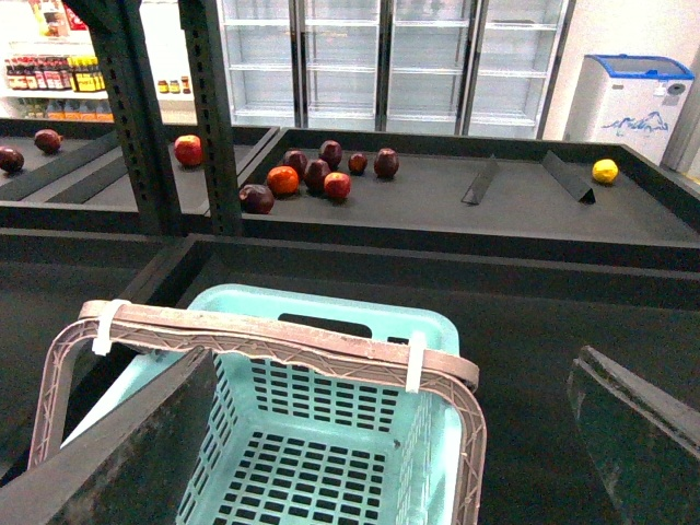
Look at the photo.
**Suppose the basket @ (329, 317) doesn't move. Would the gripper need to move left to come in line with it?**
Yes

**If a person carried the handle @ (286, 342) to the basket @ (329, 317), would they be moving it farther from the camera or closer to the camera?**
farther

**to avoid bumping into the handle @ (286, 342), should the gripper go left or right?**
right

